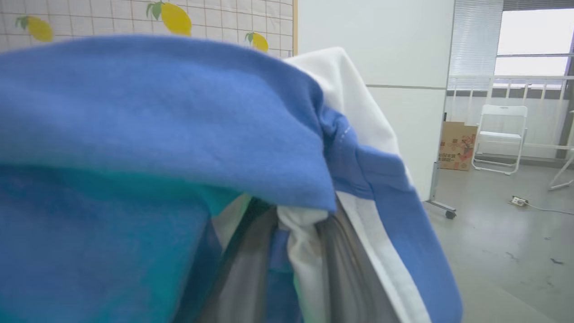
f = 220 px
lens-to-pixel (418,71) distance (m): 1.3
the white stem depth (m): no white stem in this image
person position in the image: not in this picture
pixel (264,20) z-depth (m): 0.7
point-to-point distance pixel (467,252)–the cardboard box seen at (458,145) (m): 1.6
